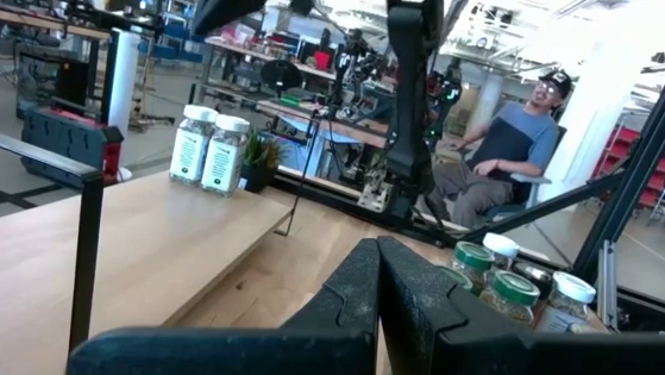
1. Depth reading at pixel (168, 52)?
3.99 metres
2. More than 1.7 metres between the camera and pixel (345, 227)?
No
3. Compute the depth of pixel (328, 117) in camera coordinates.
2.36 metres
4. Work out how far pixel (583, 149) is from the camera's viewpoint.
3.65 metres
